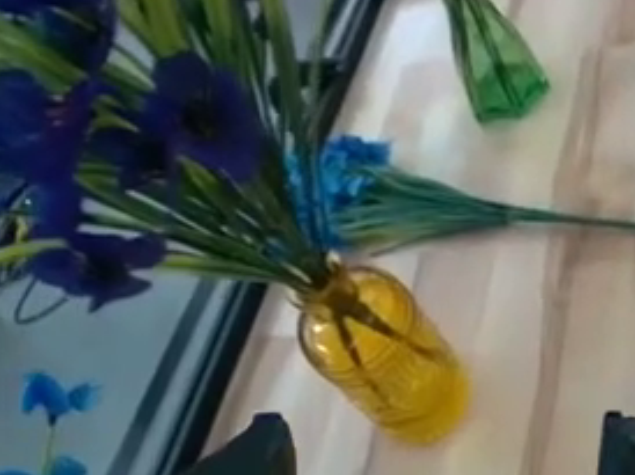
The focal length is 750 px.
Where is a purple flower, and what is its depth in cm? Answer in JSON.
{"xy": [198, 103], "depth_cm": 19.9}
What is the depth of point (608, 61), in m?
0.536
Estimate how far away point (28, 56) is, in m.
0.179
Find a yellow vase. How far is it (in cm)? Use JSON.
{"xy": [392, 367], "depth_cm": 39.0}
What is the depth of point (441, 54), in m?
0.634
